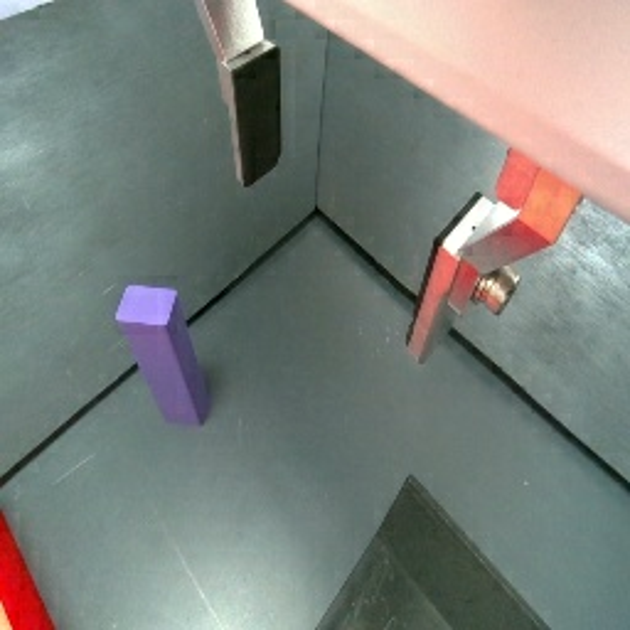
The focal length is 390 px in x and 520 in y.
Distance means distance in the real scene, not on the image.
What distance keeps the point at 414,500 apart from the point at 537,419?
0.135 m

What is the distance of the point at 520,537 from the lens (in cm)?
26.6

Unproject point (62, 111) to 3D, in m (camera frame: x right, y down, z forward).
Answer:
(-0.181, -0.114, 0.283)

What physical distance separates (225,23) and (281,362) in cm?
23.2

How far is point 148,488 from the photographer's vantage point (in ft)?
0.921

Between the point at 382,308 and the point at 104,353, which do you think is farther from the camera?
the point at 382,308

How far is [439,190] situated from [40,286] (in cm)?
32.6

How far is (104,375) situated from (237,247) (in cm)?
14.1

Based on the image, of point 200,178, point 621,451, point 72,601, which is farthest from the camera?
point 200,178

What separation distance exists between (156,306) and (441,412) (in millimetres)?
223

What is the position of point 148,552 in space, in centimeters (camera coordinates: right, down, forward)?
(-10.8, 12.0, 26.1)

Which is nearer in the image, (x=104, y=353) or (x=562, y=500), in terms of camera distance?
(x=562, y=500)

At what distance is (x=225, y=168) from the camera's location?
0.355 m

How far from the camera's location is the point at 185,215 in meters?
0.338

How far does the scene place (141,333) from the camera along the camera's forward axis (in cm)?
23.2

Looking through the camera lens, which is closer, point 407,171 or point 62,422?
point 62,422

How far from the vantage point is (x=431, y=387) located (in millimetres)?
321

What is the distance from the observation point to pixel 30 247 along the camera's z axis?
0.919 ft

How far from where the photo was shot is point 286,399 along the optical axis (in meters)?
0.315

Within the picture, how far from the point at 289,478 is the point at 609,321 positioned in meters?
0.247

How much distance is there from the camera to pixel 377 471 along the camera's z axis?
0.288 m

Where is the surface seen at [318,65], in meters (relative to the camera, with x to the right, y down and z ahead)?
(0.012, -0.198, 0.400)

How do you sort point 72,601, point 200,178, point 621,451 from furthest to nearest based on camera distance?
point 200,178 > point 621,451 > point 72,601
